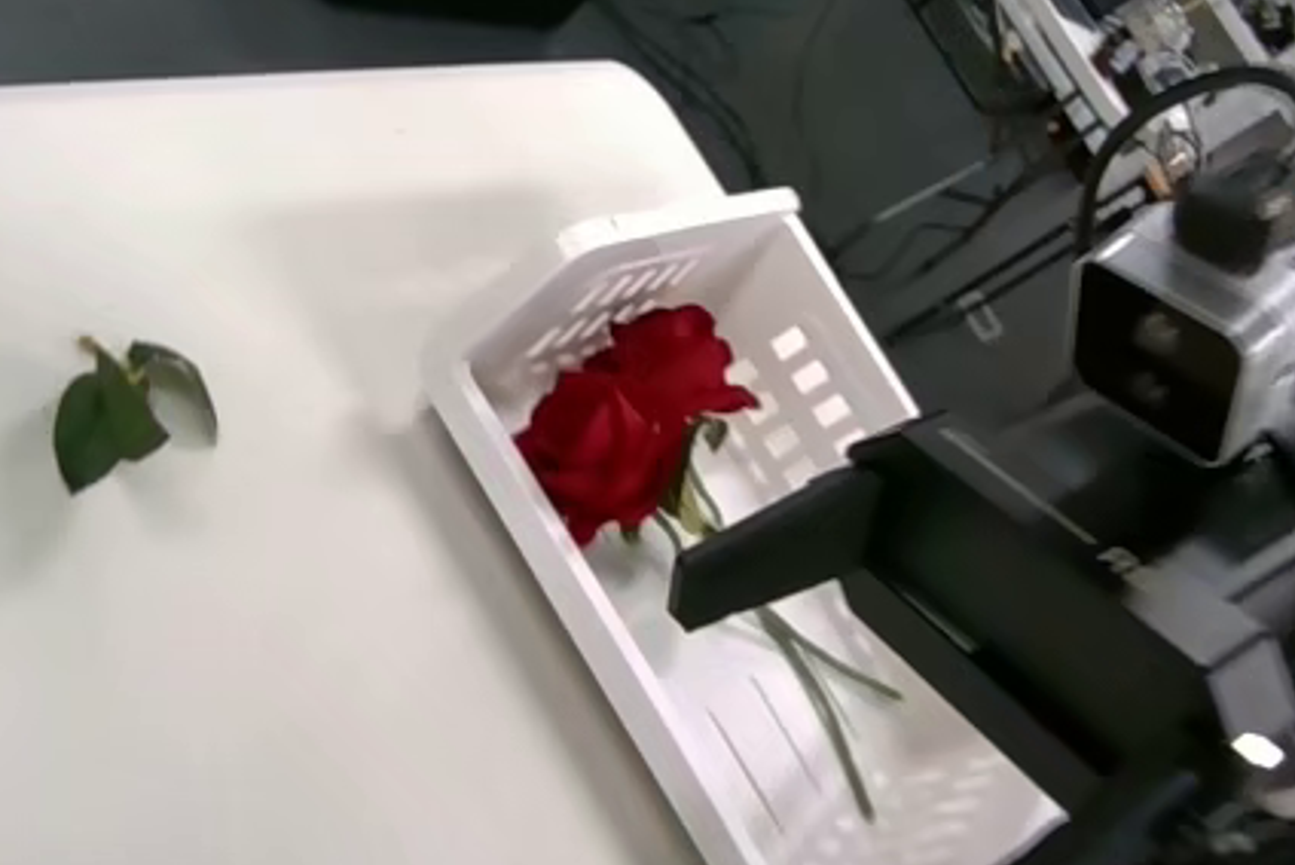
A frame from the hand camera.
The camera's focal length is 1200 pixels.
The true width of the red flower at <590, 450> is 7.5cm.
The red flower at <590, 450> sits 56.7cm from the camera.
